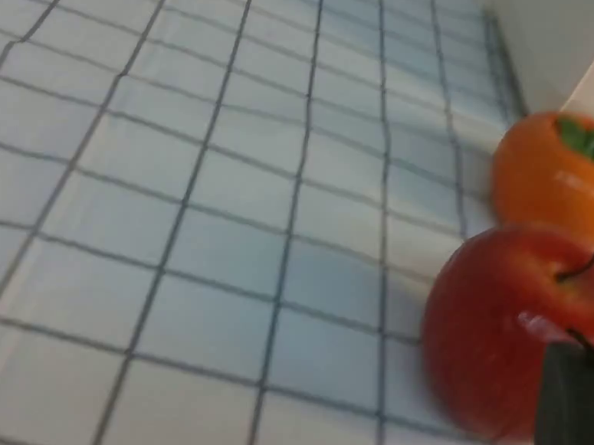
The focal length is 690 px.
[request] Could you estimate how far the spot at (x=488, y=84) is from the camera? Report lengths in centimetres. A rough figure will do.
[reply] Looks like 50 cm.
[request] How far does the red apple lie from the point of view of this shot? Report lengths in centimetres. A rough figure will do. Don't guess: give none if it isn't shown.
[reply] 23 cm from the camera.
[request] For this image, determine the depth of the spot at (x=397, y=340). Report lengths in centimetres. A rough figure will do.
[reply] Approximately 29 cm.
